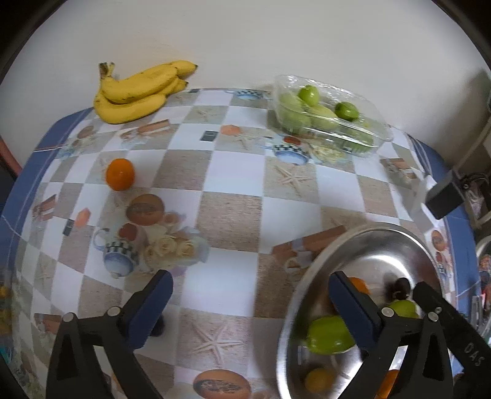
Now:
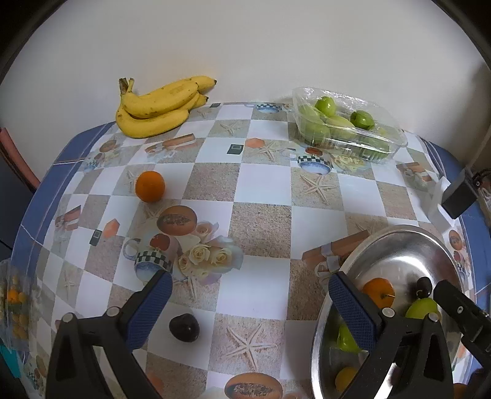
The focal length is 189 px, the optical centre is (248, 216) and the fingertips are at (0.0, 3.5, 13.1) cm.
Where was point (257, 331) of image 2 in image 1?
[223, 327]
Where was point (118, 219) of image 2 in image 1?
[89, 208]
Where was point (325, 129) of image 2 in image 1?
[305, 118]
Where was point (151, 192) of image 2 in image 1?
[120, 180]
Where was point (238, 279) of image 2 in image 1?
[204, 272]
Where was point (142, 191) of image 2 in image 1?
[112, 179]
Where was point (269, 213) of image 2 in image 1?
[239, 204]
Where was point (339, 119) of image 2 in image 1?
[322, 109]
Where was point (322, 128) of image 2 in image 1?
[302, 117]
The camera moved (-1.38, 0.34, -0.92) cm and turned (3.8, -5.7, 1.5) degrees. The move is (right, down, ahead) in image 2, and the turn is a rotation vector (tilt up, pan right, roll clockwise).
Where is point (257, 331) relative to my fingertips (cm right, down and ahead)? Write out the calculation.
Match in image 1: (223, 327)
Lens distortion: too large to triangulate
Depth by eye ~ 15.0 cm
Right of the camera ~ 0.8 cm
Down from the camera ~ 10.5 cm
Offset = (right, down, depth) - fingertips = (0.8, 10.5, 15.0) - (0.0, 3.5, 13.1) = (0.8, 7.0, 1.9) cm
Between the fingers? no
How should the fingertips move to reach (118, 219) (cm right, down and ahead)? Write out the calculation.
Match in image 1: (89, 208)
Lens distortion: too large to triangulate
Depth by eye ~ 21.6 cm
Right of the camera ~ -18.0 cm
Down from the camera ~ 0.4 cm
Offset = (right, down, depth) - fingertips = (-18.0, 0.4, 21.6) - (0.0, 3.5, 13.1) = (-18.0, -3.1, 8.5) cm
Between the fingers? no
